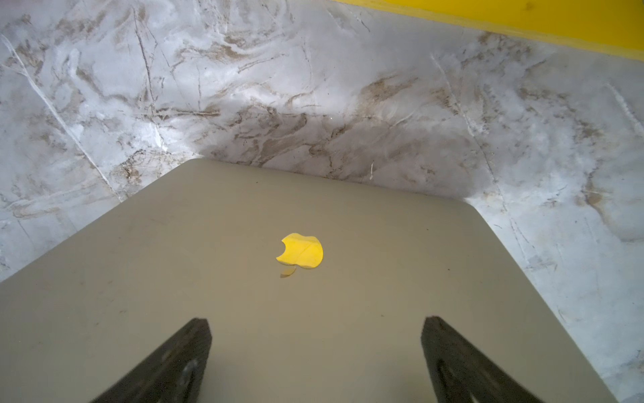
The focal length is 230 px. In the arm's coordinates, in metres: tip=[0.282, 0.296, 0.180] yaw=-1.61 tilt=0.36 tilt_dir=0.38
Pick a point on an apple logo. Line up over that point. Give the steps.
Apple logo: at (301, 251)
Spot straight below the gripper: (325, 296)
Offset right in the image ≈ -0.019 m
Offset up in the image ≈ 0.012 m
Image right, in the arm's axes = (cos(yaw), sin(yaw)) = (cos(-1.61), sin(-1.61)) = (-0.039, -0.999)
Image up, in the arm's axes = (-sin(yaw), cos(yaw)) = (0.999, -0.039)
Move = offset right · image right + offset up · image up = -0.019 · (-0.039, -0.999) + 0.012 · (0.999, -0.039) = (0.013, 0.019) m
Target = tip + move = (0.282, 0.296) + (0.013, 0.019) = (0.295, 0.315) m
Distance to move = √(0.013² + 0.019²) = 0.023 m
Lined up to begin with (within 0.02 m)? 0.023 ≥ 0.02, so no
